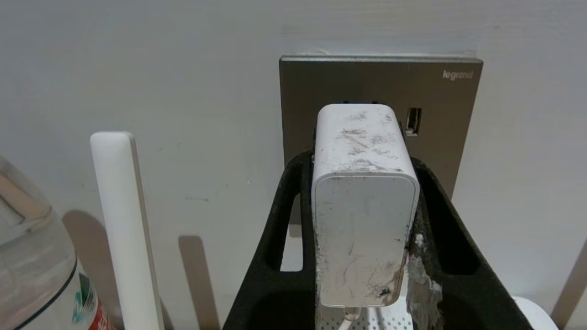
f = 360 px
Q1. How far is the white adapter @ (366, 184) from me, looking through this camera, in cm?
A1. 10cm

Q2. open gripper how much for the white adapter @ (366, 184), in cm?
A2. 3cm

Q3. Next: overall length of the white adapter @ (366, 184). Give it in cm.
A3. 7cm

